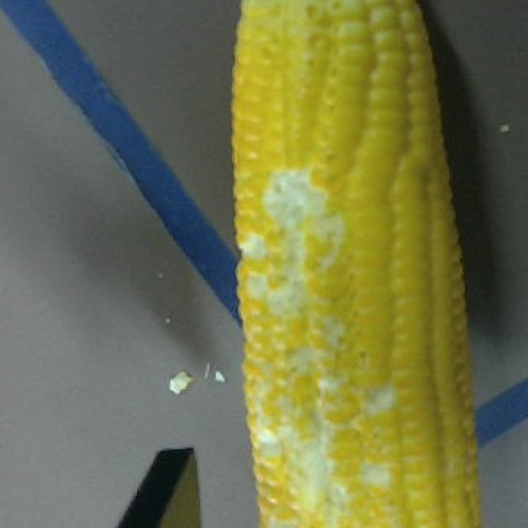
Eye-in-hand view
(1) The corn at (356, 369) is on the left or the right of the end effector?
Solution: left
